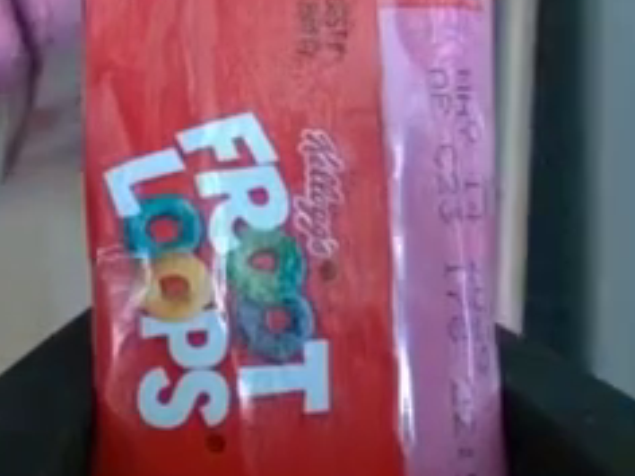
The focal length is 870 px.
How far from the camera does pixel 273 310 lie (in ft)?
0.27

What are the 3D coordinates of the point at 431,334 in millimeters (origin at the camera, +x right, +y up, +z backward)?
(10, -9, -83)

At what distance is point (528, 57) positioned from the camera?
0.46 m

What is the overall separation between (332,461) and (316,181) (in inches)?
1.00

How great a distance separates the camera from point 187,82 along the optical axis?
3.25 inches

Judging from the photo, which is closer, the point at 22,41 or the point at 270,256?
the point at 270,256

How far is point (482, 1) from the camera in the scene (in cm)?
8.8

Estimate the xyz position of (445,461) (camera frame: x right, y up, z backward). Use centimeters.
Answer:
(1.1, -2.0, -8.2)

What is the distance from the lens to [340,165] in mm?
83

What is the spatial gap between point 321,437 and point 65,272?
0.826 feet

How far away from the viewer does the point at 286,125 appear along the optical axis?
8.3 cm

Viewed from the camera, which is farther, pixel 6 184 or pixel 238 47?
pixel 6 184

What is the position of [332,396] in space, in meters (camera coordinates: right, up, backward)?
(0.001, -0.014, -0.081)

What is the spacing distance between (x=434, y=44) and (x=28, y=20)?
0.484ft

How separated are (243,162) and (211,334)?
0.02m

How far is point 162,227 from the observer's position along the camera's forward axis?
0.08 metres

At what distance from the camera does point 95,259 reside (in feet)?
0.26

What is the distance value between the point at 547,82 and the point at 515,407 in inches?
15.98

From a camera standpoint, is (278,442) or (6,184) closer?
(278,442)

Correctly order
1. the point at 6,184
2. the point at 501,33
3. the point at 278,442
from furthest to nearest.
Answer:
the point at 501,33, the point at 6,184, the point at 278,442

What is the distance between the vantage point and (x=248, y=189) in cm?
8.2

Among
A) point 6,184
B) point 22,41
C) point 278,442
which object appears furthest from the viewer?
point 6,184
